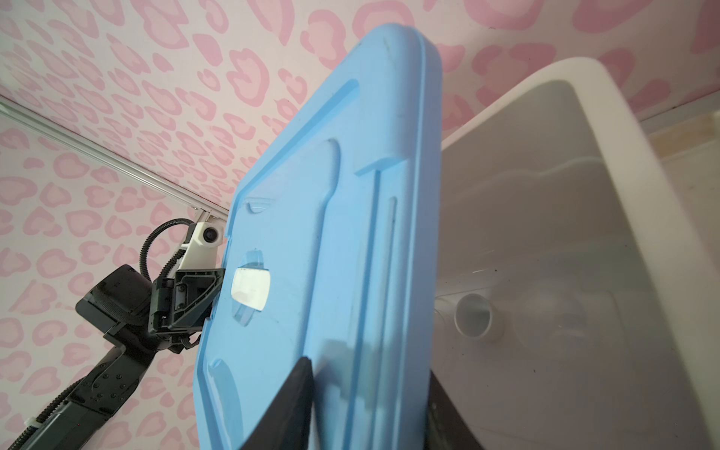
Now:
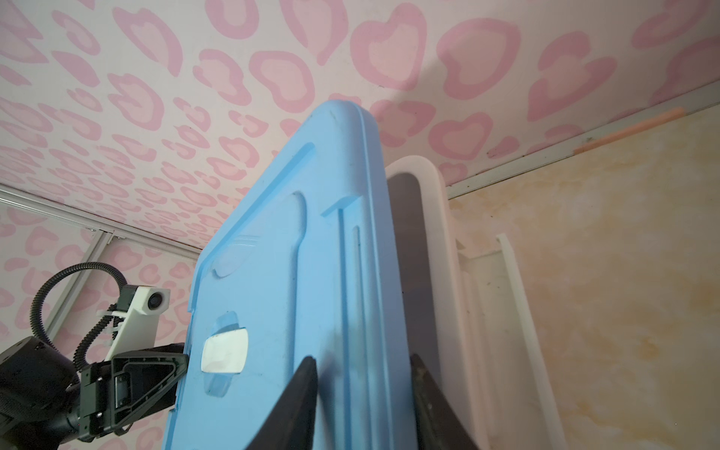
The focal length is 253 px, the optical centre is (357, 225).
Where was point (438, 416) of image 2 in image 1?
on the gripper
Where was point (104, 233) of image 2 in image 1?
[203, 212]
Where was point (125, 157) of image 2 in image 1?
[230, 136]
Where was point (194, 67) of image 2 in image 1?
[302, 33]
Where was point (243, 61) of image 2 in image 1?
[348, 18]
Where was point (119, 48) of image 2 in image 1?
[243, 22]
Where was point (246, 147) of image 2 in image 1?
hidden
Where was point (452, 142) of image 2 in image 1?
hidden
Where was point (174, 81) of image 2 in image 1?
[282, 51]
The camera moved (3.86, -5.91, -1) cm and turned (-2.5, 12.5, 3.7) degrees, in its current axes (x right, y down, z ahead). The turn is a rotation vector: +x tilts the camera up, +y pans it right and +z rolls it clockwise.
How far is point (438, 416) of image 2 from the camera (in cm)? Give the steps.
In image 1: it moves with the camera, so can't triangulate
Depth ≈ 6.5 cm
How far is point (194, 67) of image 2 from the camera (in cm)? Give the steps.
In image 1: (302, 33)
Lens distortion: small, but non-square pixels can throw off triangulation
Depth ≈ 28.5 cm
